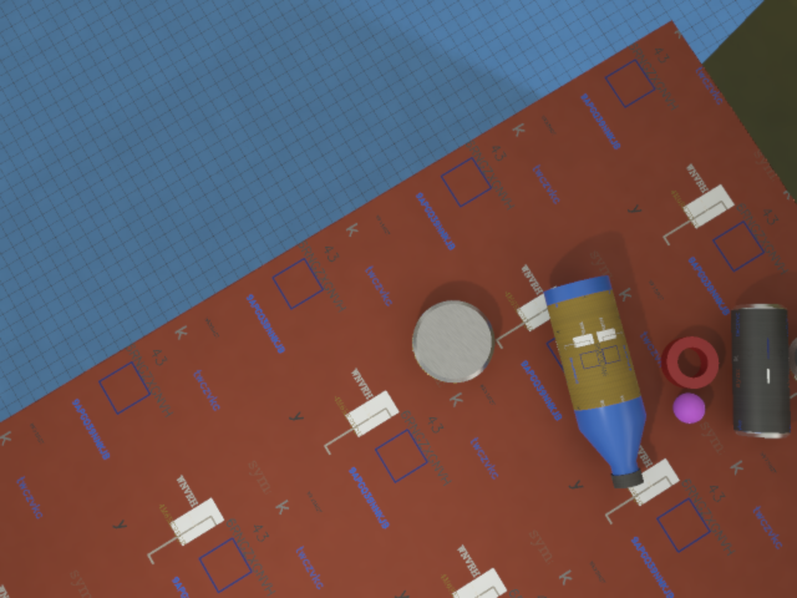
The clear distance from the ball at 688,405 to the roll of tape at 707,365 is 0.5 cm.
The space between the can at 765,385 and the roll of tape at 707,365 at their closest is 1.3 cm.
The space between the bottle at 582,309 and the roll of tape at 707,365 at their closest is 4.2 cm.
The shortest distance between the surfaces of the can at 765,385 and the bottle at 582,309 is 9.6 cm.
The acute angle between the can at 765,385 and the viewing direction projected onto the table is 2°.
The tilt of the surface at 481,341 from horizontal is 0°.
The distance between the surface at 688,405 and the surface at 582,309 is 15.4 cm.
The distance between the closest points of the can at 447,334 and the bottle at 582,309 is 6.0 cm.
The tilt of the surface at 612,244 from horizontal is 0°.
